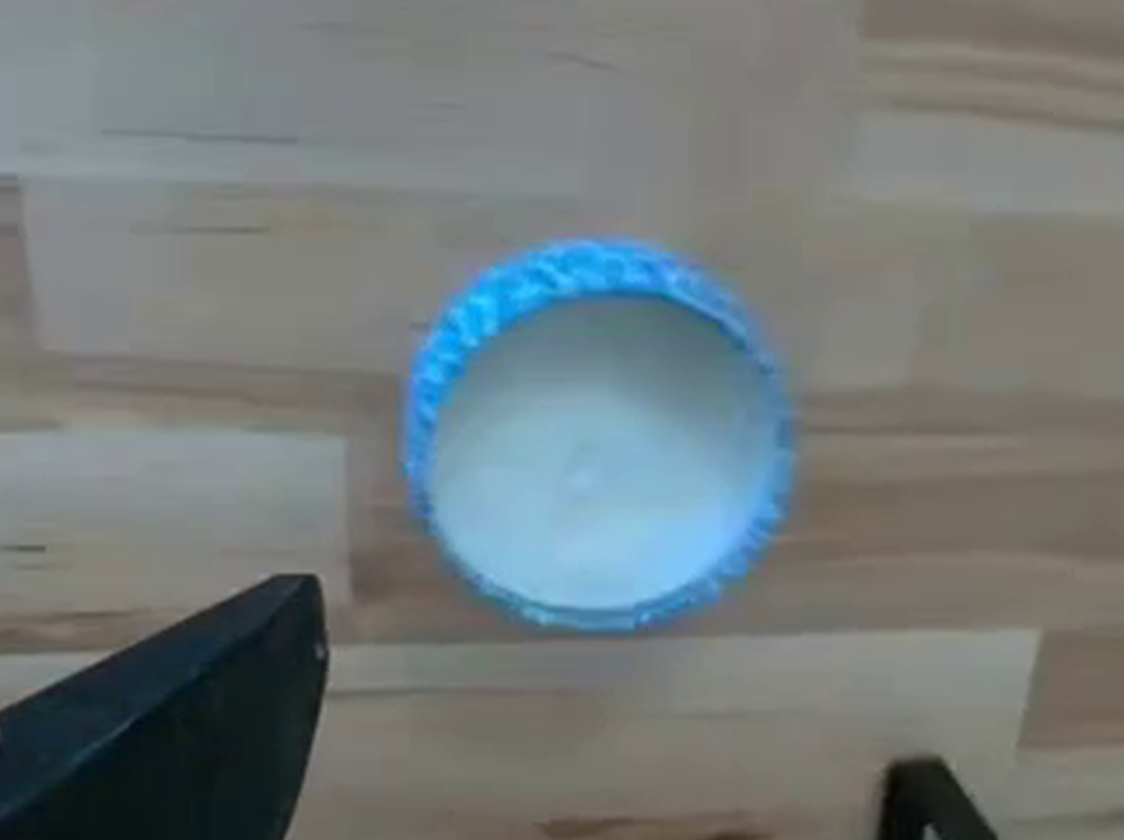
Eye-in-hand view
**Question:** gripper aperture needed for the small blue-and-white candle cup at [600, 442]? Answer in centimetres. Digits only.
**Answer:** 6.2

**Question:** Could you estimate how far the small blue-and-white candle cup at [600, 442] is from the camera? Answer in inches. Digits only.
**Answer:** 7.4

